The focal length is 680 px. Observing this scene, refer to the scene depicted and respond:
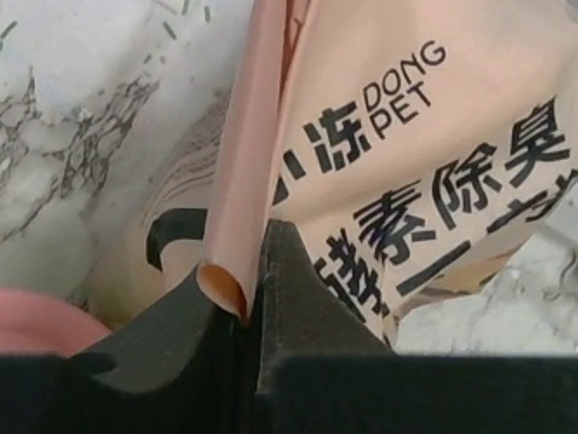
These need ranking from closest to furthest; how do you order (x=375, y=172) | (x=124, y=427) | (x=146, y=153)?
(x=124, y=427)
(x=375, y=172)
(x=146, y=153)

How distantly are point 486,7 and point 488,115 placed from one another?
0.03 m

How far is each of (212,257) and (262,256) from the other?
0.037ft

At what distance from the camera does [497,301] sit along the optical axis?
0.40 metres

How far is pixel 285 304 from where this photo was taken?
96mm

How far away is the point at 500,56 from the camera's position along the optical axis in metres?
0.17

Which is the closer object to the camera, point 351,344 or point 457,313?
point 351,344

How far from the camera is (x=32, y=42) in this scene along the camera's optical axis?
30.5cm

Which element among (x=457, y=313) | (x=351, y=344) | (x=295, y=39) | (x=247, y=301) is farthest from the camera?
(x=457, y=313)

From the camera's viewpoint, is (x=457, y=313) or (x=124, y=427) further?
(x=457, y=313)

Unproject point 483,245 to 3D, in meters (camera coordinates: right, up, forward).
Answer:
(0.055, -0.008, 0.194)

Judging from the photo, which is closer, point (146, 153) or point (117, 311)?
point (117, 311)

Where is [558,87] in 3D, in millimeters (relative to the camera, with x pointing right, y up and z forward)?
(76, 36, 188)

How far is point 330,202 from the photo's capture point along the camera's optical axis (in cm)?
15.9

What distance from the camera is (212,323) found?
0.301ft

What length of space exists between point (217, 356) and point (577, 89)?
152 mm

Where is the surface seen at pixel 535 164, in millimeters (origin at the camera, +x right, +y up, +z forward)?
(71, 15, 194)

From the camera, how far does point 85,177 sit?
0.32m

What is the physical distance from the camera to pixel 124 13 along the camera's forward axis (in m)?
0.32

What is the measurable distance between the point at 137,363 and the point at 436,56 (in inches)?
4.71

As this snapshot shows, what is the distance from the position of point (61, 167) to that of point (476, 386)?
30.3cm

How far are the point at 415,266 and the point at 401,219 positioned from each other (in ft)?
0.04

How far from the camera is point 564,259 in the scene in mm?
414
